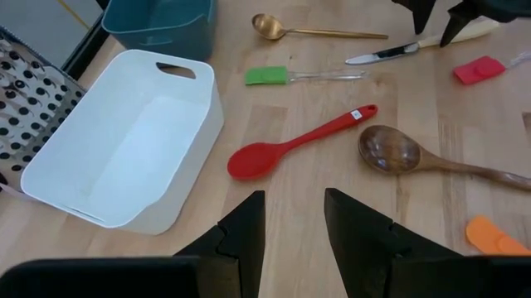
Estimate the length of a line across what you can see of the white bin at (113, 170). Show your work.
Real size: about 15.0 cm
Opposite edges: (75, 108), (199, 170)
Apparent size = sqrt((199 - 75)^2 + (170 - 108)^2) = 139 px
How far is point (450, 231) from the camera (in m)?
0.27
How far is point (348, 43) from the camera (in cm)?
40.3
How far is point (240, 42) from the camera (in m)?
0.43
